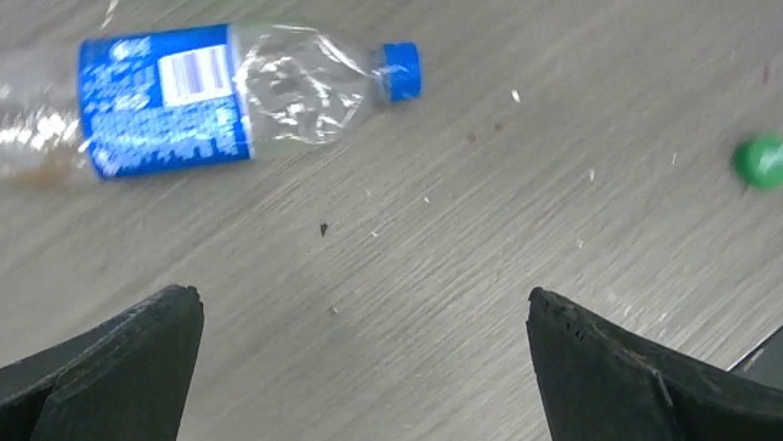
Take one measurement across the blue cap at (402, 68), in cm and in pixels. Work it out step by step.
Actual size ≈ 2.9 cm
Edge pixels: (401, 44), (405, 99)
Size in the image = √((405 - 401)² + (99 - 44)²) = 55 px
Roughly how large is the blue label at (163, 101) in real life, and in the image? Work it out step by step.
Actual size ≈ 7.6 cm
Edge pixels: (80, 111), (237, 94)
Size in the image = √((237 - 80)² + (111 - 94)²) = 158 px
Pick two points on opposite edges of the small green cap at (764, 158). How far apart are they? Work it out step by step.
Actual size ≈ 3.0 cm
Edge pixels: (757, 136), (775, 187)
Size in the image = √((775 - 757)² + (187 - 136)²) = 54 px
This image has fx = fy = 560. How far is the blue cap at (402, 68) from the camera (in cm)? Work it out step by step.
Distance = focal length · actual size / size in the image = 560 · 2.9 / 55 = 29.5 cm
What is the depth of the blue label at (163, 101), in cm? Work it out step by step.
Distance = focal length · actual size / size in the image = 560 · 7.6 / 158 = 26.9 cm
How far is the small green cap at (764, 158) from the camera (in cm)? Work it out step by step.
Distance = focal length · actual size / size in the image = 560 · 3.0 / 54 = 31.1 cm
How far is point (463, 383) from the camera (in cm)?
29.6
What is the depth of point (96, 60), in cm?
27.3
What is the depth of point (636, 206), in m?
0.31
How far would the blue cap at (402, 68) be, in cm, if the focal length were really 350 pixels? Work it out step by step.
Distance = focal length · actual size / size in the image = 350 · 2.9 / 55 = 18.5 cm
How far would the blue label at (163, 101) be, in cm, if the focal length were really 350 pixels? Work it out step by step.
Distance = focal length · actual size / size in the image = 350 · 7.6 / 158 = 16.8 cm
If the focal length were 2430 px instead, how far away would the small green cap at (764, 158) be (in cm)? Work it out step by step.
Distance = focal length · actual size / size in the image = 2430 · 3.0 / 54 = 135.0 cm
